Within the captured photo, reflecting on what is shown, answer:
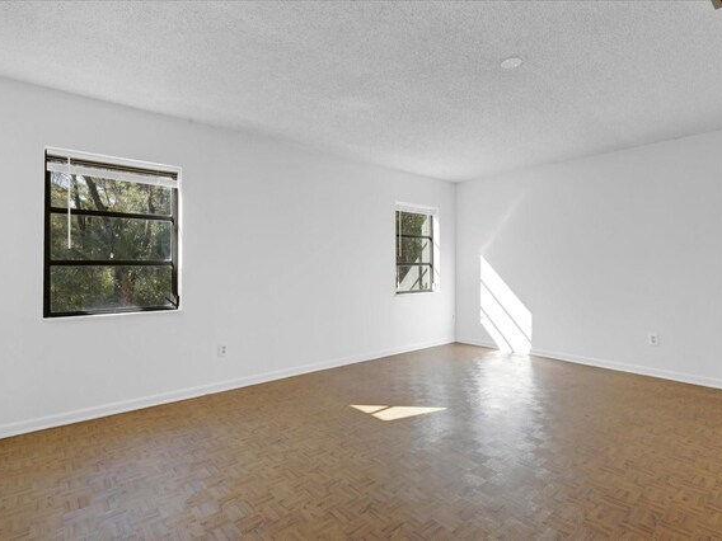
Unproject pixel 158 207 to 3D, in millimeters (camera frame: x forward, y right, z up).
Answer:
(4106, -1969, 612)

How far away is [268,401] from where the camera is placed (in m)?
3.99

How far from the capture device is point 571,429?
10.5ft

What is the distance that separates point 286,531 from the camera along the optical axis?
79.8 inches

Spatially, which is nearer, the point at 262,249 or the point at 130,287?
the point at 130,287

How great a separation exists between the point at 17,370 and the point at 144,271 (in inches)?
47.5

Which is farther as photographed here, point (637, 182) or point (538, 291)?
point (538, 291)

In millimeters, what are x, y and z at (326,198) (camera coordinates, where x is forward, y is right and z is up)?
(5296, -440, 909)

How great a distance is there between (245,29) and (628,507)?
3.47 metres

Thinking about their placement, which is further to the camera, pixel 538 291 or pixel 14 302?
pixel 538 291

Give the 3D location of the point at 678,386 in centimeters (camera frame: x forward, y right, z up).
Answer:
(438, 338, -124)

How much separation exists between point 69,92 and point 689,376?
666 cm

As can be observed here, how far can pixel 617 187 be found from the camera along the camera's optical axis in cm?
508

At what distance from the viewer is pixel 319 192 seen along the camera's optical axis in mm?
5231

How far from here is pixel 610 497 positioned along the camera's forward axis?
2.26 metres

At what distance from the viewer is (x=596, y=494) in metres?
2.29

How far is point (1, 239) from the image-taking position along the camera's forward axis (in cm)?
326

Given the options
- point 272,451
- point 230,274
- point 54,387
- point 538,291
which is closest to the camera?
point 272,451

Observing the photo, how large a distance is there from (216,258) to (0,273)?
167 cm

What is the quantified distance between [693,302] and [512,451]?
3236 mm

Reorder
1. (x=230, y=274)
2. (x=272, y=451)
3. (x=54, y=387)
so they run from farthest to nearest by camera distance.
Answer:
(x=230, y=274) → (x=54, y=387) → (x=272, y=451)

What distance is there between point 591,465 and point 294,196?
3880 mm

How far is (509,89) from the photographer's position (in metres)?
3.37
